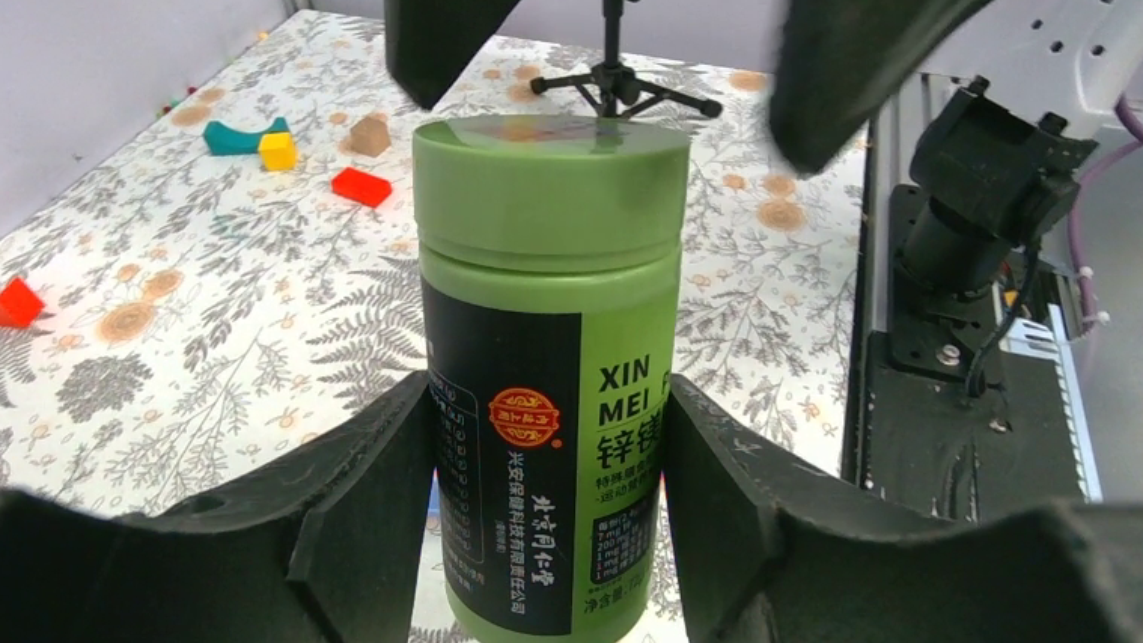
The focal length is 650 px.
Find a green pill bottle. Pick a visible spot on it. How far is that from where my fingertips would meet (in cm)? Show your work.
Where the fingertips would meet: at (547, 388), depth ≈ 14.9 cm
Green pill bottle: at (547, 193), depth ≈ 9.4 cm
Ahead = object depth - fingertip depth = 9.4 - 14.9 = -5.5 cm
Right of the fingertips ≈ 0.1 cm
Down from the fingertips ≈ -3.5 cm
Straight-line distance = √(ahead² + right² + down²) = √((-5.5)² + 0.1² + (-3.5)²) = 6.5 cm
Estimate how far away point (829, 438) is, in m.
0.410
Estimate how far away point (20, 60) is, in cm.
57.2
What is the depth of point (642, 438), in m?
0.120
